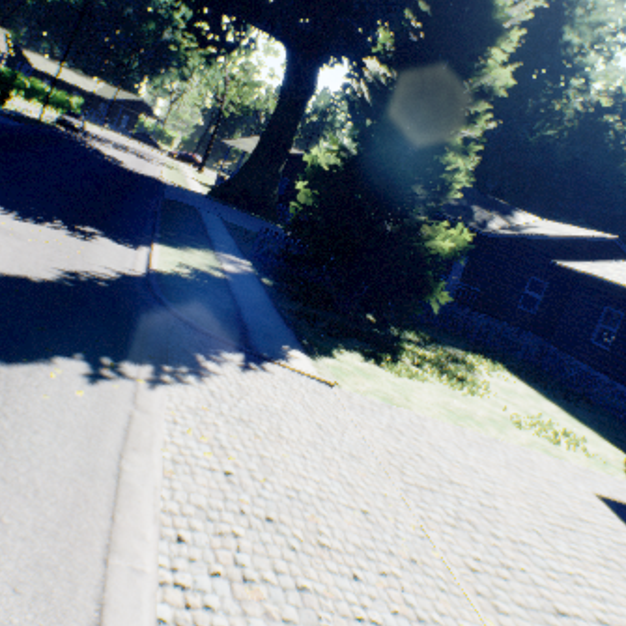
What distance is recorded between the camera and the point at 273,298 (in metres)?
16.5

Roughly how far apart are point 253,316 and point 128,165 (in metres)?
30.8

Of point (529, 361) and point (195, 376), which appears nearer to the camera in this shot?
point (195, 376)

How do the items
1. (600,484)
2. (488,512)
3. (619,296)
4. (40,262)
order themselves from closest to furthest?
(488,512) < (40,262) < (600,484) < (619,296)

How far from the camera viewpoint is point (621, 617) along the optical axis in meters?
7.53

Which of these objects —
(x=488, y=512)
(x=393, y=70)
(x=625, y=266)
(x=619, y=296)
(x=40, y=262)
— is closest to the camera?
(x=488, y=512)

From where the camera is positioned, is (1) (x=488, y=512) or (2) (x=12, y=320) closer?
(2) (x=12, y=320)

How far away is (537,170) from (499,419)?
127 feet

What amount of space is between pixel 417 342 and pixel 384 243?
3.97 m

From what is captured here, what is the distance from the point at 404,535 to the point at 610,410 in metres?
18.4

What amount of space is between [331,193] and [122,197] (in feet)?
34.7

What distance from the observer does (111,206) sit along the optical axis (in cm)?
2072

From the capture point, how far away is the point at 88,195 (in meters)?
21.0

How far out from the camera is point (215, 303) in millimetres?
13232

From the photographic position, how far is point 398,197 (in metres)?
17.4

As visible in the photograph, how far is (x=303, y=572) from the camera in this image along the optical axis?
5.62 m

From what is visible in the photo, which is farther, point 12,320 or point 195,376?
point 195,376

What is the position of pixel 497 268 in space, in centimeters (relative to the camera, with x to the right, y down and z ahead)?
(833, -214, 2678)

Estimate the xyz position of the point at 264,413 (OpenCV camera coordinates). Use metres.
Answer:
(-0.66, 1.32, 8.61)

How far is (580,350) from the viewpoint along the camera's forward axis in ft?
80.9

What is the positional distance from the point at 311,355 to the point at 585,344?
16324 millimetres

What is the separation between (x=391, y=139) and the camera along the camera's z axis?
58.1ft

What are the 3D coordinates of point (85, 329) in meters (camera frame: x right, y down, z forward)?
(-3.31, 0.18, 8.92)
